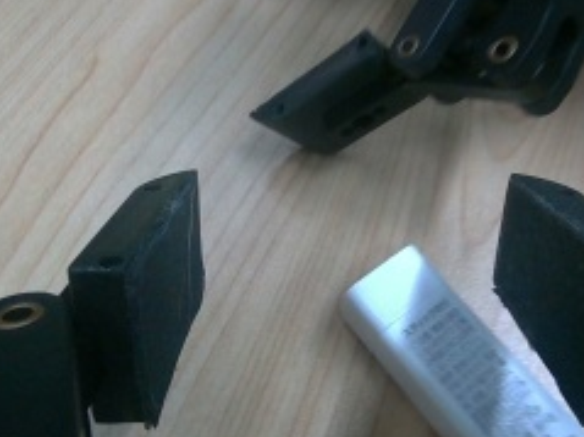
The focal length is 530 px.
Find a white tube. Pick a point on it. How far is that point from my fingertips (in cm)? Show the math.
Where the fingertips would meet: pixel (351, 226), depth ≈ 11.2 cm
White tube: pixel (470, 391), depth ≈ 10.1 cm
Ahead = object depth - fingertip depth = 10.1 - 11.2 = -1.1 cm
Right of the fingertips ≈ 2.2 cm
Down from the fingertips ≈ 3.1 cm
Total distance = sqrt(ahead^2 + right^2 + down^2) = sqrt((-1.1)^2 + 2.2^2 + 3.1^2) = 4.0 cm
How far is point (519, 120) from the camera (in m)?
0.159
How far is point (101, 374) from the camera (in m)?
0.070
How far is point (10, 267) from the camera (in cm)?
13.5
